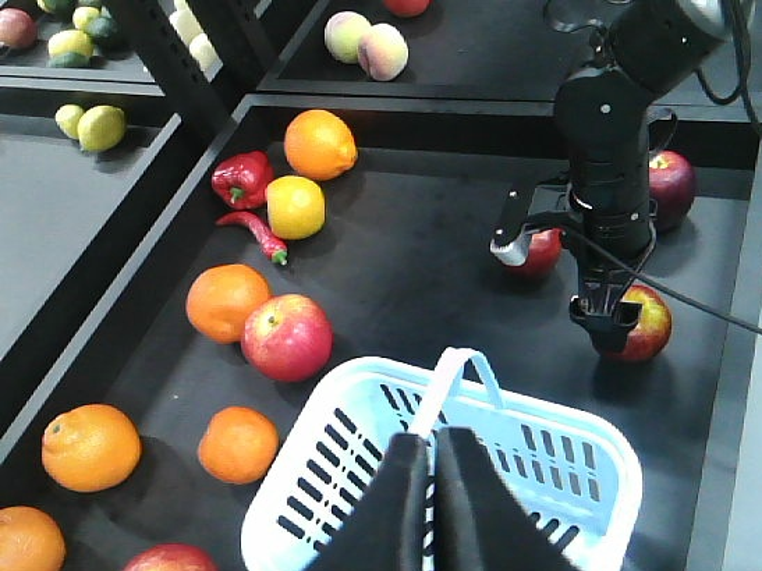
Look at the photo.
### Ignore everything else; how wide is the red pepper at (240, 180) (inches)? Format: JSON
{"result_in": 3.3}

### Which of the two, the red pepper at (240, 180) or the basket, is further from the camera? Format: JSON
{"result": "red pepper"}

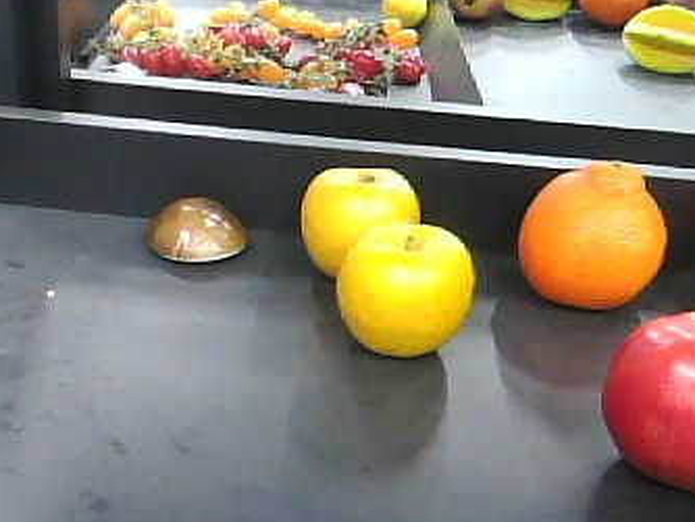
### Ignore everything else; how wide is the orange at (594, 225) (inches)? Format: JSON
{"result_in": 3.8}

